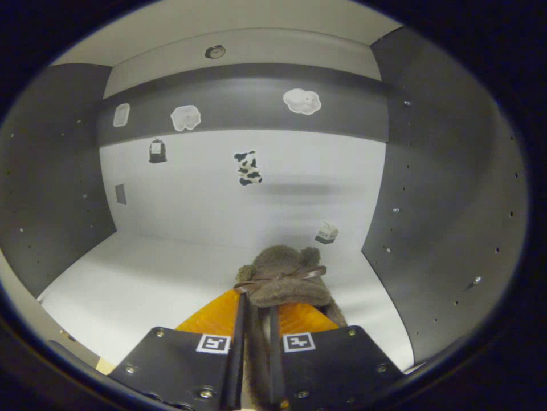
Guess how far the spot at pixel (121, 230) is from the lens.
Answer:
About 289 millimeters.
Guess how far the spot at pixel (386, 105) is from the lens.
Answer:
About 196 millimeters.
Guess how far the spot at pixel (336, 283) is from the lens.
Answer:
About 216 millimeters.
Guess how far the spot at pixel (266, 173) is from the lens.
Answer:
About 247 millimeters.
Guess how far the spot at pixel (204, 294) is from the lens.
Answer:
About 184 millimeters.
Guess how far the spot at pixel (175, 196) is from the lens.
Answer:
About 260 millimeters.
